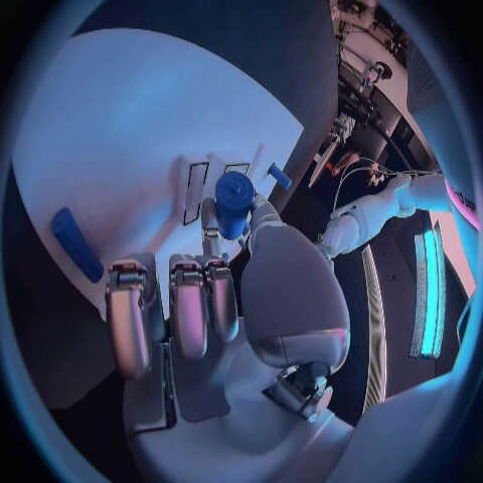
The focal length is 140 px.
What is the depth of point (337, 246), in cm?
31.8
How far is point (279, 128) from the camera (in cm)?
17.4
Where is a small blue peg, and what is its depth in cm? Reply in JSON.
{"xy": [279, 178], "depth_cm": 21.8}
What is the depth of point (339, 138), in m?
1.07
